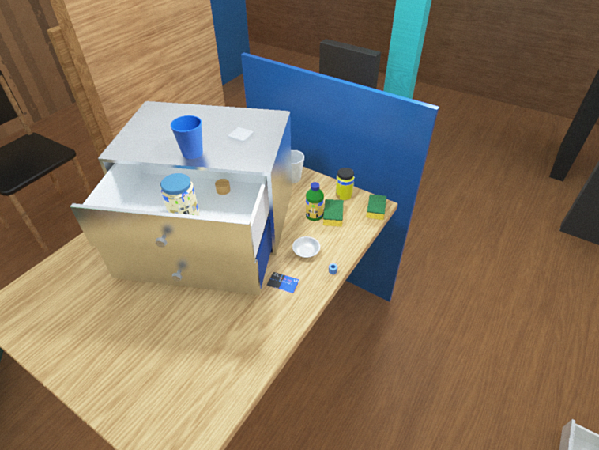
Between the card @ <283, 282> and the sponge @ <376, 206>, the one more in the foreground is the card.
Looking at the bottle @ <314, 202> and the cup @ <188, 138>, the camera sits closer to the cup.
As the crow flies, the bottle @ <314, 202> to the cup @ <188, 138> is 47 centimeters.
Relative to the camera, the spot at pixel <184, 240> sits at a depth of 105 centimeters.
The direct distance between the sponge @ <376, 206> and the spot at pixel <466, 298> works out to 108 centimeters.
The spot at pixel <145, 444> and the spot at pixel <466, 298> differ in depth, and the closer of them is the spot at pixel <145, 444>.
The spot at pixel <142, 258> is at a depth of 115 centimeters.
